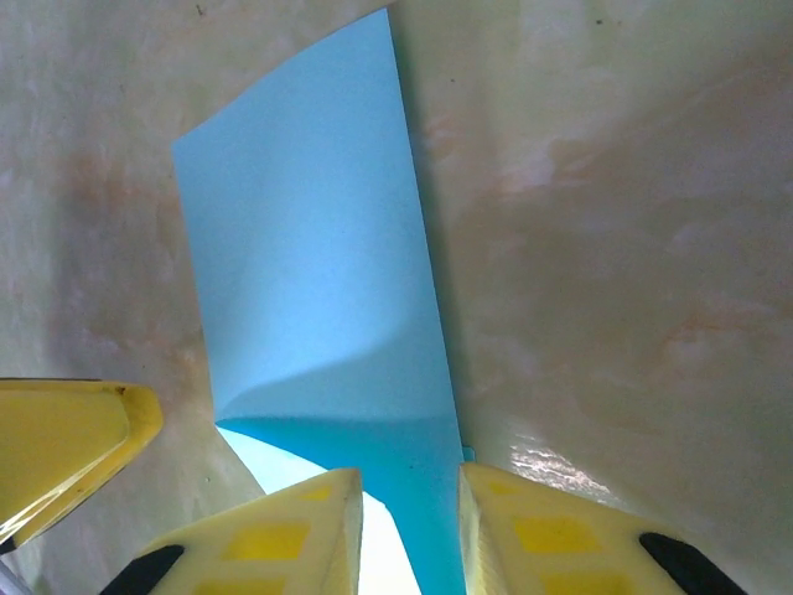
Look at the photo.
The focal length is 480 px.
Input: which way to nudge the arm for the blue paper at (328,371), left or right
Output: left
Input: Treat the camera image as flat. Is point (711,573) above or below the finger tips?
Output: below
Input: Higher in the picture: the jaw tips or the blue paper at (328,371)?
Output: the blue paper at (328,371)
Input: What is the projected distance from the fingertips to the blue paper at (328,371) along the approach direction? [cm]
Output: 4.6 centimeters
